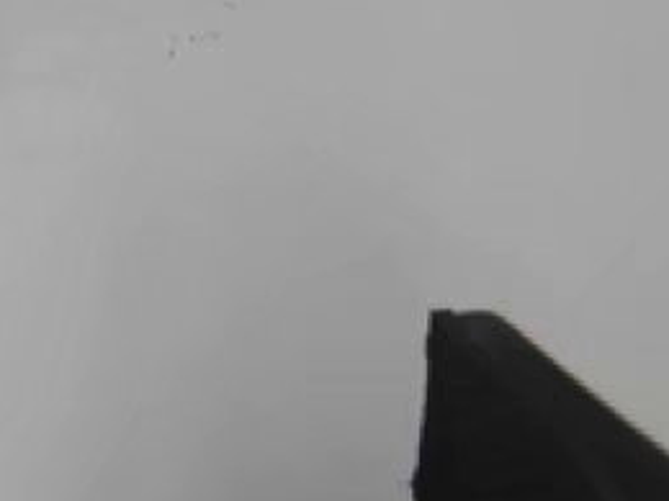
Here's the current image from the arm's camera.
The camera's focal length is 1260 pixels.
pixel (x=618, y=291) depth estimate: 41.3 cm
real distance pixel (x=140, y=373) to pixel (x=652, y=466): 29.0 cm
dist pixel (x=482, y=75) to pixel (x=467, y=68): 0.6 cm
nearest to cam (pixel (x=652, y=466)|pixel (x=230, y=142)): pixel (x=652, y=466)
pixel (x=230, y=142)–pixel (x=618, y=291) distance: 13.1 cm
pixel (x=140, y=373) depth value: 37.4 cm
camera depth of pixel (x=147, y=283): 39.0 cm
